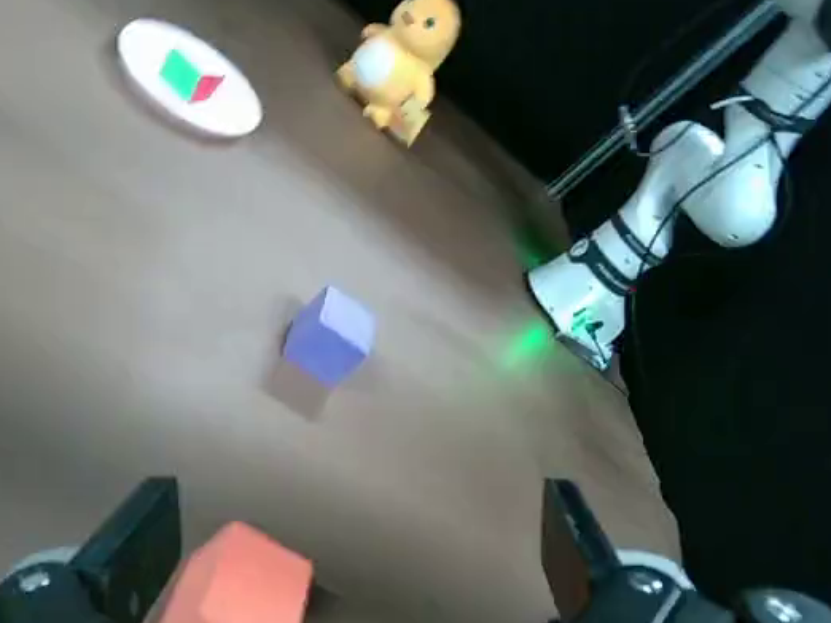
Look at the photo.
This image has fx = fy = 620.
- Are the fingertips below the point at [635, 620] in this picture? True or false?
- false
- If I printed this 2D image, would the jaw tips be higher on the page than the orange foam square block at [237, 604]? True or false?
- true
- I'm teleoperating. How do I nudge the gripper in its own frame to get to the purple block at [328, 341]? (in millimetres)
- left by 62 millimetres; down by 52 millimetres; forward by 411 millimetres
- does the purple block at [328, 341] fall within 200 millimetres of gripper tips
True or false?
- false
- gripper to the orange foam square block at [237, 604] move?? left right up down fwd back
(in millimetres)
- left by 84 millimetres; down by 151 millimetres; forward by 170 millimetres
